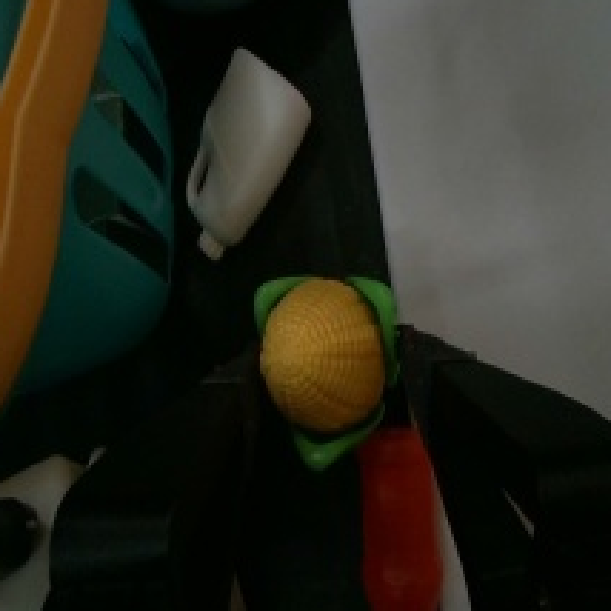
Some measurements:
Q: Can the camera see the red pepper right now? Write 1 for yes and 0 for no.
A: 1
